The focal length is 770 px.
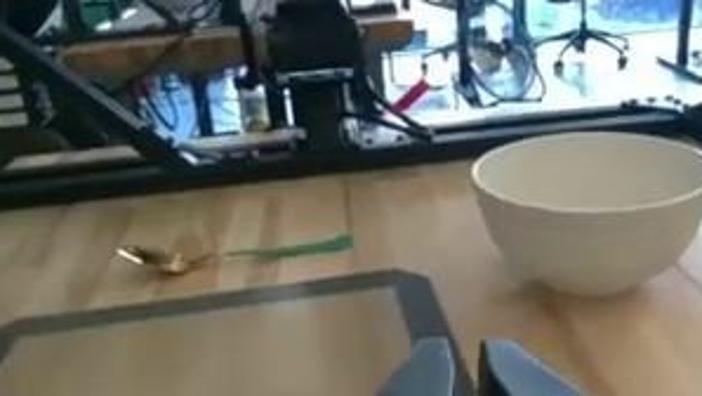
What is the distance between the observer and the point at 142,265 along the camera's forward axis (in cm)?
58.8

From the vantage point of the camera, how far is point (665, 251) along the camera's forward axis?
443 mm

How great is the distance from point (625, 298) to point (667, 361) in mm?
72

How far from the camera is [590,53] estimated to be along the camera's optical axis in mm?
4611

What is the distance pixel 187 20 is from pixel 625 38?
3.245 metres

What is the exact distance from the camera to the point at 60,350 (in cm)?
47.7

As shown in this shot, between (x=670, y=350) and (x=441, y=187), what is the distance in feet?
1.021

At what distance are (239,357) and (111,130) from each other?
0.350 meters

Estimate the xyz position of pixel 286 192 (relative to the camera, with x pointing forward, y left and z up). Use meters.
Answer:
(0.712, 0.058, 0.004)

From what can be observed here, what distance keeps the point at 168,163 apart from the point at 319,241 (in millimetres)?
216

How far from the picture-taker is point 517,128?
77.9 centimetres

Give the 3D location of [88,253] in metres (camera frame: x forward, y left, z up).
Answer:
(0.623, 0.207, -0.045)

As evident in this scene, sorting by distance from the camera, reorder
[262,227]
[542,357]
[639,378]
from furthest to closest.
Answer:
[262,227] > [542,357] > [639,378]

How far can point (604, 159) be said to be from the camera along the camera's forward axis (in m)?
0.563

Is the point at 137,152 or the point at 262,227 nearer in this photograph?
the point at 262,227

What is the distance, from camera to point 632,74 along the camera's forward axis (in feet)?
13.806

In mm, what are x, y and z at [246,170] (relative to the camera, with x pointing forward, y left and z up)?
(743, 98, 25)

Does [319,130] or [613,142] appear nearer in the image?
[613,142]

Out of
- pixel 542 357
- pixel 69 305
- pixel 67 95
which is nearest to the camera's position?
pixel 542 357

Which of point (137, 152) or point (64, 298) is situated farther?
point (137, 152)

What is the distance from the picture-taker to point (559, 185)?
56.4 centimetres

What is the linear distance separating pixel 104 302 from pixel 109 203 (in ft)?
0.722

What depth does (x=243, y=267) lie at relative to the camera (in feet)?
1.844
